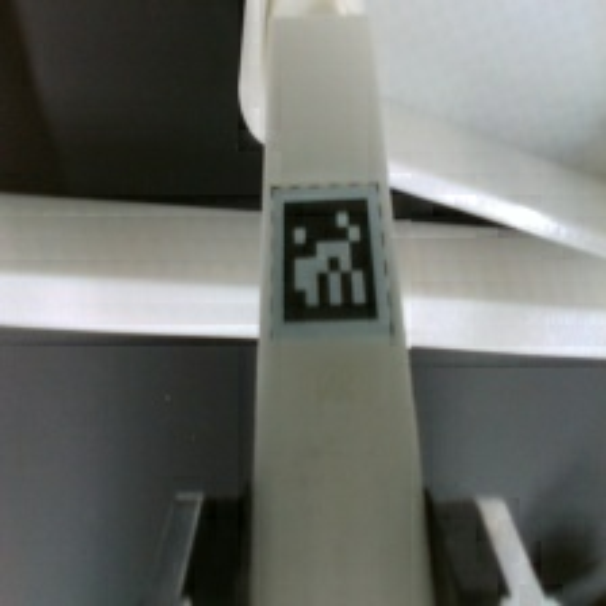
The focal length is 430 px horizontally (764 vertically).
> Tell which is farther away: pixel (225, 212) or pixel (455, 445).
pixel (455, 445)
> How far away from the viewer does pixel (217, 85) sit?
approximately 7.2 inches
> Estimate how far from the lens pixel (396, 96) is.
approximately 7.3 inches
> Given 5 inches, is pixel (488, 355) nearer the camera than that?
no
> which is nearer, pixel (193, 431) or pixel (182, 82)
pixel (182, 82)
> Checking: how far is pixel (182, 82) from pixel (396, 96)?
approximately 3.6 inches
